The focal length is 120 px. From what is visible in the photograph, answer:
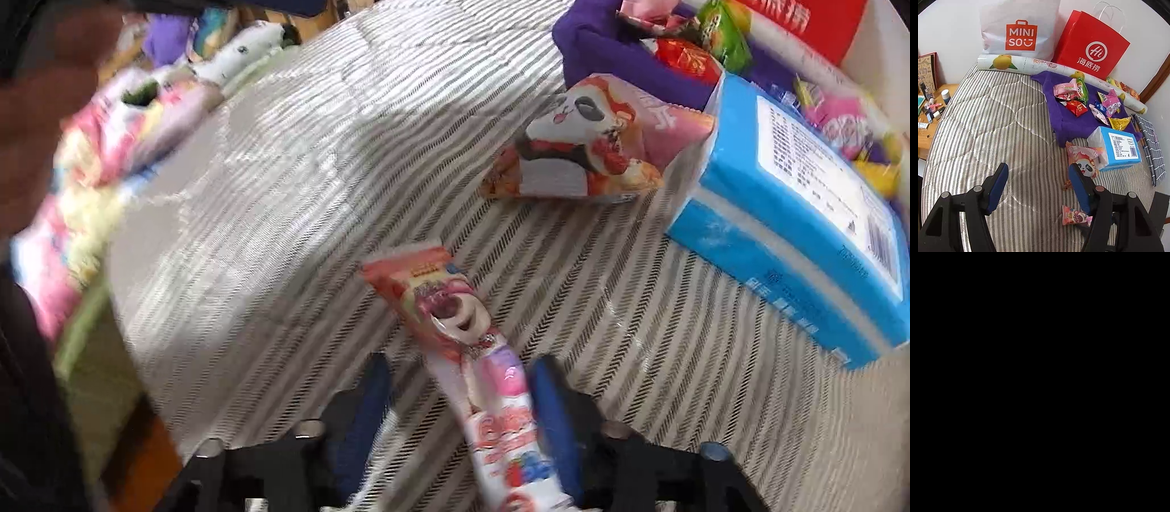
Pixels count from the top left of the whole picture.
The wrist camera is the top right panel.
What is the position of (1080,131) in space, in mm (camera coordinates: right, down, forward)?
(78, 12, 247)

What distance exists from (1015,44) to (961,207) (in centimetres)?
38.1

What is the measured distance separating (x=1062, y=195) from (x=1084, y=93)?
0.270m

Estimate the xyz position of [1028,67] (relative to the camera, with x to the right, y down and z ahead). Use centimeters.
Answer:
(-4.6, -17.8, 32.8)

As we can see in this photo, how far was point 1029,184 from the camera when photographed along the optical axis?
184mm

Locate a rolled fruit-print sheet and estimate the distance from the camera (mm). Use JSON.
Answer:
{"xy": [1021, 63], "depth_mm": 315}

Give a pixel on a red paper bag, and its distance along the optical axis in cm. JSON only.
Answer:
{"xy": [1092, 46], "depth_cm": 31.9}

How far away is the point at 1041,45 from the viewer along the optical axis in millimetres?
301

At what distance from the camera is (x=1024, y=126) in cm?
25.1

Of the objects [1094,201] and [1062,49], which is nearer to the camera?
[1094,201]

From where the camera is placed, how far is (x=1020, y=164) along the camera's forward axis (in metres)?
0.201

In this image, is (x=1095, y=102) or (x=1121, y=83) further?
(x=1121, y=83)

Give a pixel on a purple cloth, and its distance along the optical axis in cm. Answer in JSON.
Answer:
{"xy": [1070, 123], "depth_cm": 23.9}

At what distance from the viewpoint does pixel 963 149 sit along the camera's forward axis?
178 millimetres

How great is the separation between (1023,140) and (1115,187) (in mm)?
252

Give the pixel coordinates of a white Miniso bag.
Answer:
[1019, 28]

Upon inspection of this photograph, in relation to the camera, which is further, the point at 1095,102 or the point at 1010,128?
the point at 1095,102

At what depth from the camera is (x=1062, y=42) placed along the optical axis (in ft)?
1.136

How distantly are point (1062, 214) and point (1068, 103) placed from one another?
0.847 feet

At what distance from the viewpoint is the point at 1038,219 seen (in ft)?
0.497

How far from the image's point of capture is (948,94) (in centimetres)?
36.0

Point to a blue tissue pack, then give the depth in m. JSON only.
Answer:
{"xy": [1118, 149], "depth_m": 0.219}

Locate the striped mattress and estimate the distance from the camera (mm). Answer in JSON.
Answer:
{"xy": [994, 120], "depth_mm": 235}
